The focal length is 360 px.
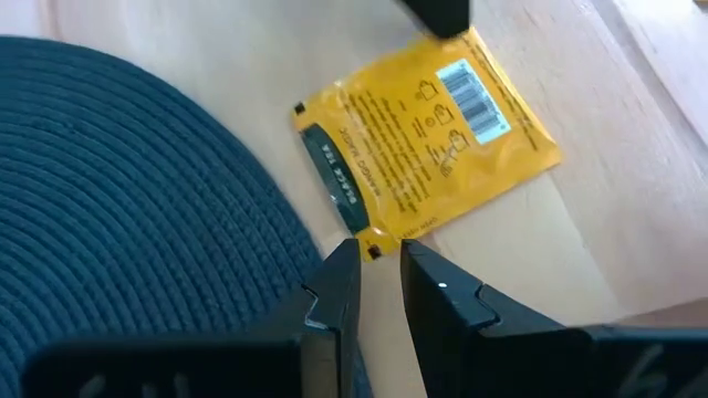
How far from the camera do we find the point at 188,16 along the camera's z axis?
0.153 m

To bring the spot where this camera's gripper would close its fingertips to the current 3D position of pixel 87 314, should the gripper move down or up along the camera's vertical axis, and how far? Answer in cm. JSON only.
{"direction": "down", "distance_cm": 2.4}

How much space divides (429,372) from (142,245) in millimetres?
109

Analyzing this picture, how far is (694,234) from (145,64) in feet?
0.686

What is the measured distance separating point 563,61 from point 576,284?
0.078m

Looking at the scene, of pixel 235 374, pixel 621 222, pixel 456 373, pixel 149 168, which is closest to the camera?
pixel 235 374

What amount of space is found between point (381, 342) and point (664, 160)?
0.110 m

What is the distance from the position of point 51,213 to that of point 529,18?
0.197 metres

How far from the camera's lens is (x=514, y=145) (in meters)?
0.123

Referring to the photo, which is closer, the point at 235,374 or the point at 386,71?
the point at 235,374

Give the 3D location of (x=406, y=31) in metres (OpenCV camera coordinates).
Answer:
(0.021, -0.064, 0.138)

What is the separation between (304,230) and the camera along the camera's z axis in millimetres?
126

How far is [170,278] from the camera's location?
0.127 meters

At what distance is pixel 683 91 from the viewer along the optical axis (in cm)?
12.1

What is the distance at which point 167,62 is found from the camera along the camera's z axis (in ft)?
0.490

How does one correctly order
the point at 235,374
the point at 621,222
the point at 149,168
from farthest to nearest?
the point at 149,168 > the point at 621,222 > the point at 235,374

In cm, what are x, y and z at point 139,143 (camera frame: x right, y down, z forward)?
(-8.3, -2.1, 14.0)

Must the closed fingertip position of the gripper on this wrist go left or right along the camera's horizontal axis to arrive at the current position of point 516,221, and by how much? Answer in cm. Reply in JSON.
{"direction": "right", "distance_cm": 4.4}

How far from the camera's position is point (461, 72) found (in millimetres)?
129

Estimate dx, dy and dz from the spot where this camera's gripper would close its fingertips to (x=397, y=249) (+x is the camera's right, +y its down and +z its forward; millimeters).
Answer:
(5, -1, 12)

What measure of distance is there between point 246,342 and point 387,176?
0.097 m

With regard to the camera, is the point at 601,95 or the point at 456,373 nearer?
the point at 456,373

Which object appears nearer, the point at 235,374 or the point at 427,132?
the point at 235,374

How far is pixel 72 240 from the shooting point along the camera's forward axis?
5.30 inches

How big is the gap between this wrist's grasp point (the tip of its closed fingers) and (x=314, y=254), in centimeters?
2.7

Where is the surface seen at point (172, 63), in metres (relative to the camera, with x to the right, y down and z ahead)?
(-0.075, -0.056, 0.149)

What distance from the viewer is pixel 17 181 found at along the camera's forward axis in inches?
5.63
